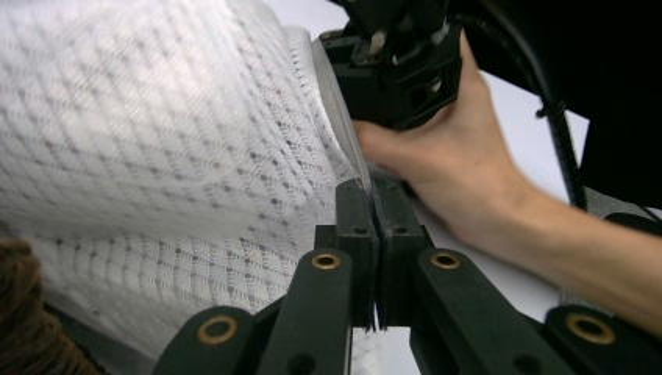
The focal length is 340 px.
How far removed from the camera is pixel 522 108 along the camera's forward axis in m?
0.362

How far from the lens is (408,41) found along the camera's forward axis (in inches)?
5.66

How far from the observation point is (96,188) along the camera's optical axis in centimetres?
12.4

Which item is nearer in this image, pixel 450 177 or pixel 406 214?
pixel 406 214

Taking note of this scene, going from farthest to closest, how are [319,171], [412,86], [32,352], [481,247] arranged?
[481,247] → [412,86] → [319,171] → [32,352]

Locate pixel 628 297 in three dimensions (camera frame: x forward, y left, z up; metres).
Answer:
(0.181, -0.160, -0.059)

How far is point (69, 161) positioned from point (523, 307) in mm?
238

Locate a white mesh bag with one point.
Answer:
(156,157)

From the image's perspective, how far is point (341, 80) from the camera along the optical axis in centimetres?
16.3

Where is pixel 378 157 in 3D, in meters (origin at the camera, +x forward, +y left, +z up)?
(0.173, -0.024, 0.016)

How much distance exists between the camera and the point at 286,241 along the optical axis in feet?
0.407

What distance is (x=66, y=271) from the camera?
4.89 inches

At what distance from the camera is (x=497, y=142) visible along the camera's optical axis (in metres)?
0.175

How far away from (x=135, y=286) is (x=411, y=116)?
13.3cm

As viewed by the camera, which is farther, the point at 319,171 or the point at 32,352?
the point at 319,171

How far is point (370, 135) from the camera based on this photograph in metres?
0.169

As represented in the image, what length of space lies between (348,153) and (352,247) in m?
0.047

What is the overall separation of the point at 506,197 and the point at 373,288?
13.3 centimetres
